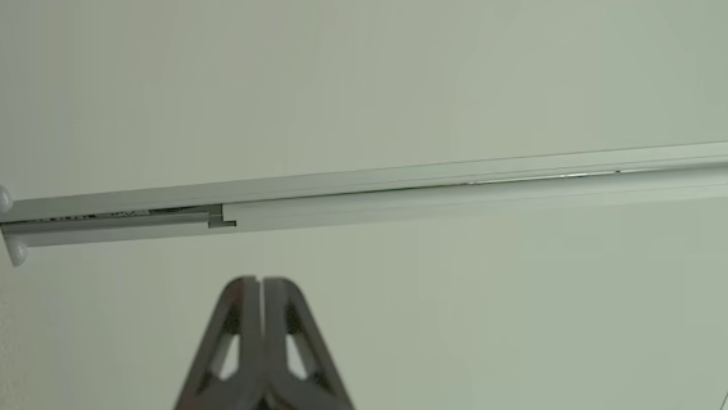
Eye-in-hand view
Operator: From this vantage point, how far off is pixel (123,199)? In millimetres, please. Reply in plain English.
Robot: The distance between the lens and pixel (123,199) is 731 millimetres.
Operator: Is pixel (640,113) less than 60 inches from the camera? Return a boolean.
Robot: True
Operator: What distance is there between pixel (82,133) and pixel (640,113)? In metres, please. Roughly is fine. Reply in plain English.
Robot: Measured in 3D, the distance from pixel (82,133) to pixel (640,113) is 0.66 metres.
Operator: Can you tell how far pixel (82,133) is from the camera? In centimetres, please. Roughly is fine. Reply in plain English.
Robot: The range from the camera to pixel (82,133) is 69 centimetres.
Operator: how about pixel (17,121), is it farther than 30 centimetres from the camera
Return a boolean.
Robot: True
